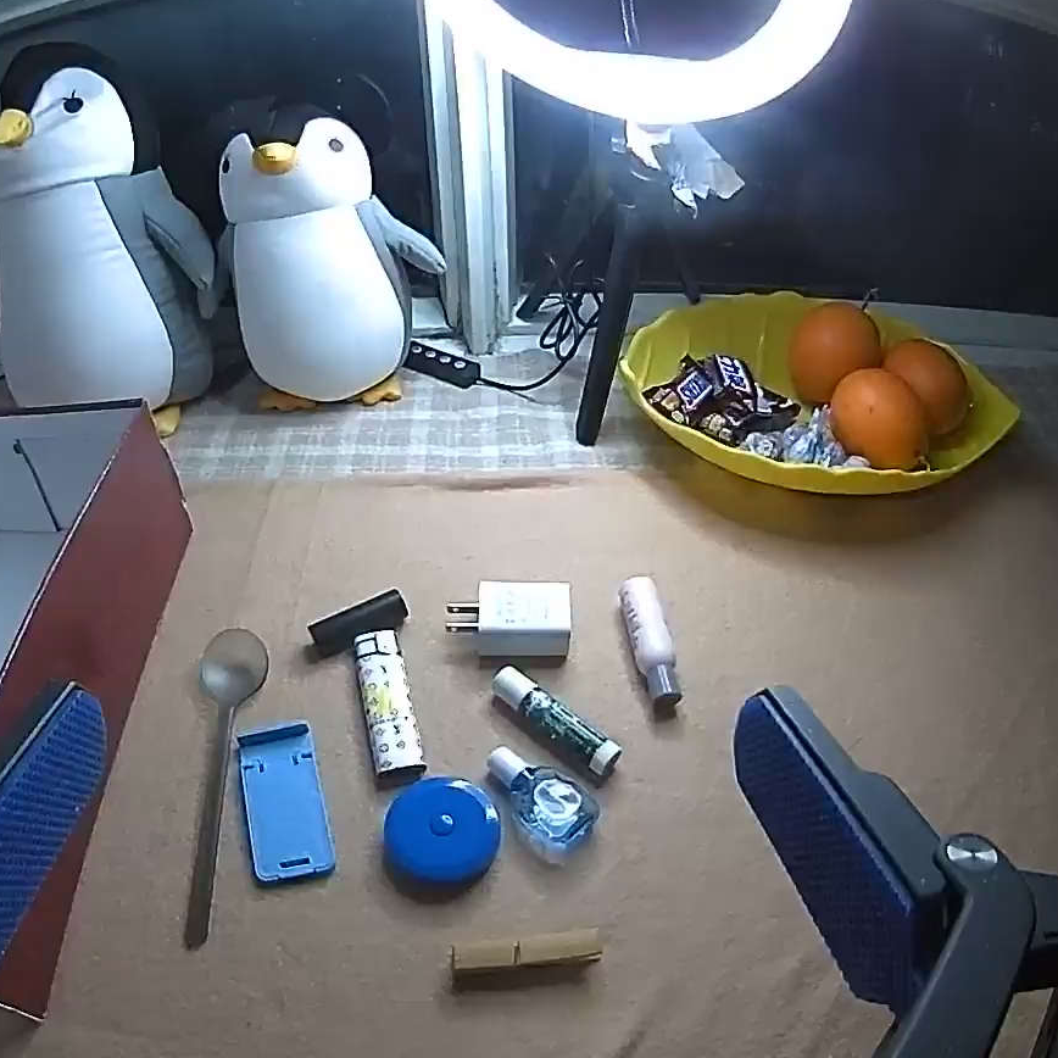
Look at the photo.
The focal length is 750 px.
### I need the width of the white charger near (511, 617).
~39 mm

### the yellow bowl near (749, 326) or the spoon near (233, 667) nearer to camera
The spoon

### Which is the far one, the box near (10, 551) or the white charger near (511, 617)?
The box

